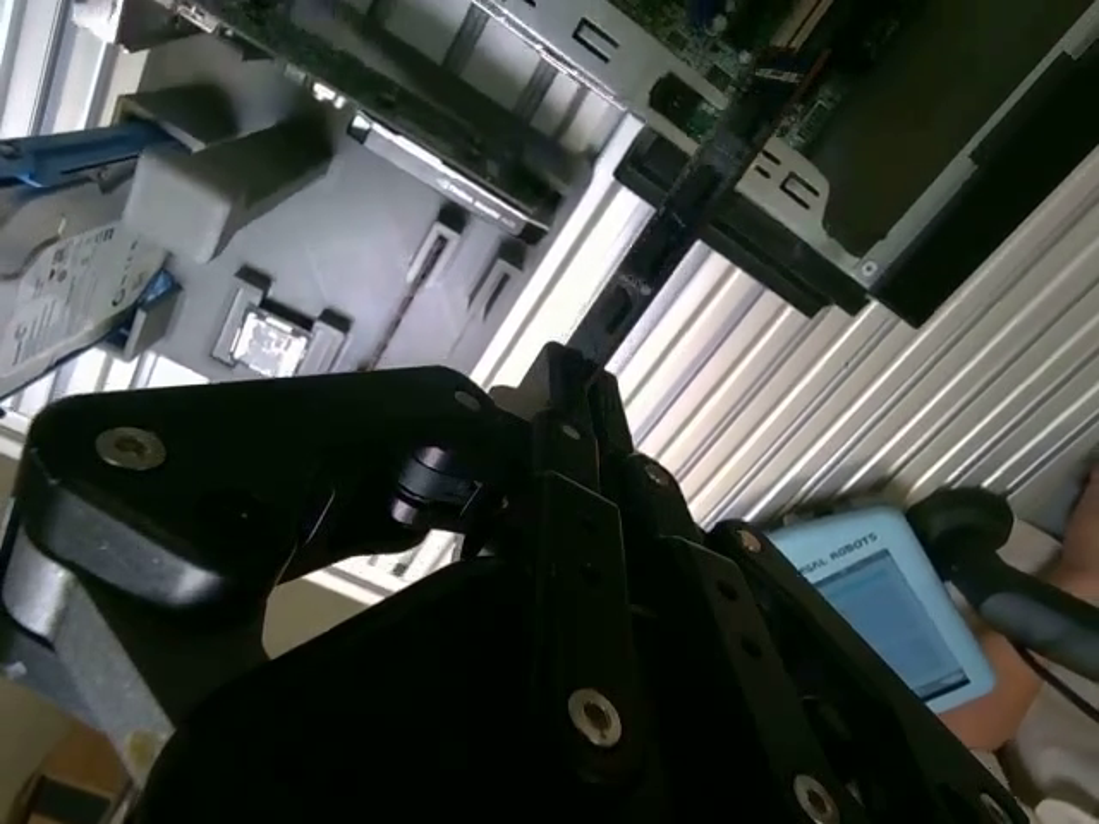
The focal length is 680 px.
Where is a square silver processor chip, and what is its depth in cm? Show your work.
Position in the image: (268, 344)
Edge pixels: (239, 330), (301, 361)
Span in the image = √((301 − 239)² + (361 − 330)²) = 69 px
Physical span ≈ 3.5 cm
Depth = focal length × physical span ÷ span in the image = 680 × 3.5 ÷ 69 = 34.5 cm
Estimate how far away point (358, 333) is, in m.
0.378
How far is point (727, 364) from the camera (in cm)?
39.9
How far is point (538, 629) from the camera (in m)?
0.070
